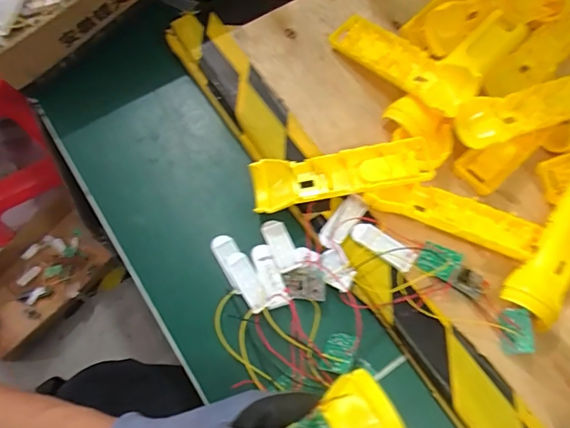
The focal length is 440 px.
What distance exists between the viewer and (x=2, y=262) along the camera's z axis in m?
1.13

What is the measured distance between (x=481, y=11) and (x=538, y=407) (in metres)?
0.39

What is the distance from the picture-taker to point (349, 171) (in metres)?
0.41

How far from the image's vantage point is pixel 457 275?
0.37 m

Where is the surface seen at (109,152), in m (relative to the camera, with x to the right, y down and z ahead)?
(-0.175, -0.061, 0.442)

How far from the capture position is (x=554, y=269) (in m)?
0.37

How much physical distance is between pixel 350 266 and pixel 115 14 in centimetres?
34.4

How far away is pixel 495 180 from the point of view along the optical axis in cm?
41.9

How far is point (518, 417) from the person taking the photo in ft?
1.15

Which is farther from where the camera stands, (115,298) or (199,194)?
(115,298)

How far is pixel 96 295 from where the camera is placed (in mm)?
1120

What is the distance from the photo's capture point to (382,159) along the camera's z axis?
409mm

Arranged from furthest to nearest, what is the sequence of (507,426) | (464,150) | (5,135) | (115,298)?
(5,135)
(115,298)
(464,150)
(507,426)

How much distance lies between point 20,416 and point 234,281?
186 millimetres

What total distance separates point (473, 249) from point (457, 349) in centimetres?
9.3

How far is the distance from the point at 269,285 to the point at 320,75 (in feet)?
0.76

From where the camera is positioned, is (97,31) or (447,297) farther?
(97,31)

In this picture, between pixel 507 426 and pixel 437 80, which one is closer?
pixel 507 426

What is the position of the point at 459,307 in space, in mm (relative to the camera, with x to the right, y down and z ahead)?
(147, 79, 374)

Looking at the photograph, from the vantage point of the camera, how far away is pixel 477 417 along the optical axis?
353mm

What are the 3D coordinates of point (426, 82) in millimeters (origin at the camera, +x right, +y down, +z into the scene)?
(138, -129, 433)

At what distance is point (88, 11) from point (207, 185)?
0.20 meters

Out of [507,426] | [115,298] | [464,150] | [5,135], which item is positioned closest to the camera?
[507,426]
